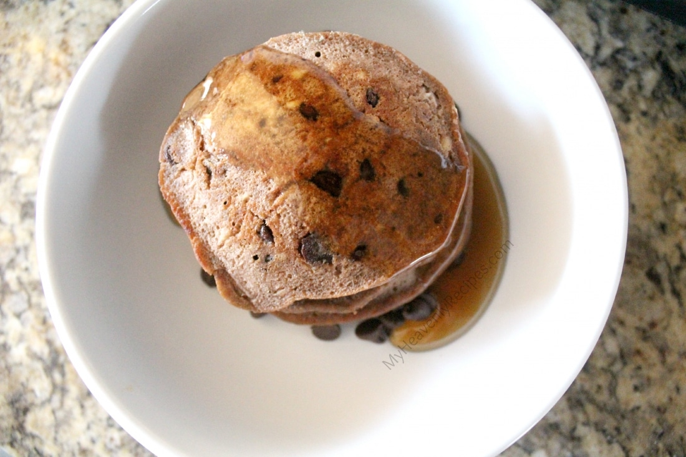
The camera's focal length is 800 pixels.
(1) Is it the case that the top pancake @ (313, 169) lies farther from the camera than point (24, 7)? Reply YES or NO.
Solution: NO.
(2) I need the actual distance from point (521, 94) to point (378, 96), not the on-screen one. Answer in cm. Leave out the unit.
Solution: 5.7
(3) Using depth, how far is point (24, 7) from the top pancake @ (313, 169), in cm? Leave out the unit.
Solution: 16.2
